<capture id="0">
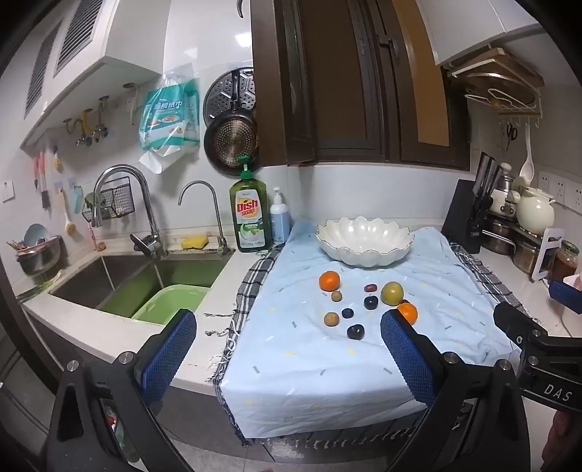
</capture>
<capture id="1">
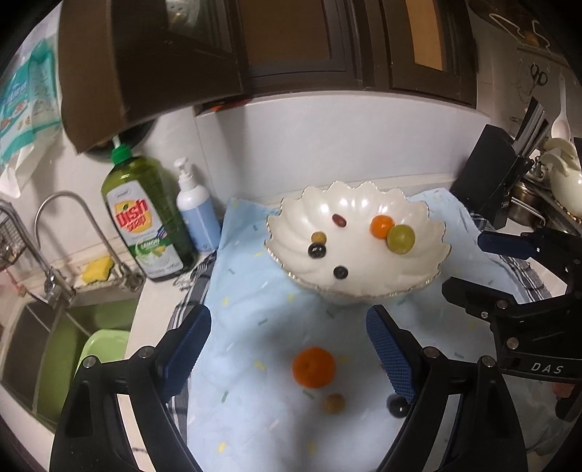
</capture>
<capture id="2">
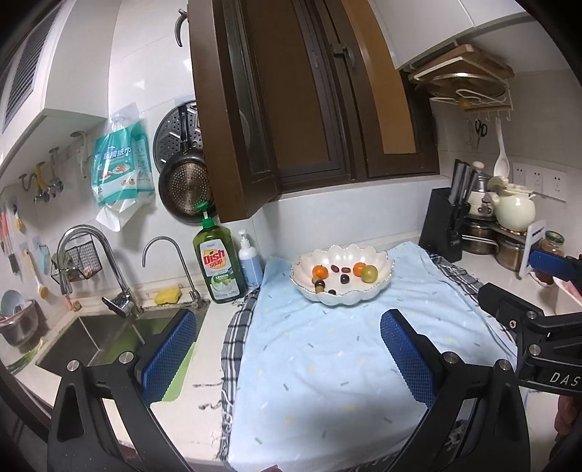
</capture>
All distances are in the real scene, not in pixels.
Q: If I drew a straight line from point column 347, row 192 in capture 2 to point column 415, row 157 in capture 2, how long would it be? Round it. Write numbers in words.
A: Fourteen inches
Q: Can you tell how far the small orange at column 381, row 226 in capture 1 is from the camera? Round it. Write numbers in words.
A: Fourteen inches
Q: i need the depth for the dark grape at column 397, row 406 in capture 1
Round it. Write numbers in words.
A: Six inches
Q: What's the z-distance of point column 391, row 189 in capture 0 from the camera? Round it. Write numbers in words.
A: Twenty-seven inches
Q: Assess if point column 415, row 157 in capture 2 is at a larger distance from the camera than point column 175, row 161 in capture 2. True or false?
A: True
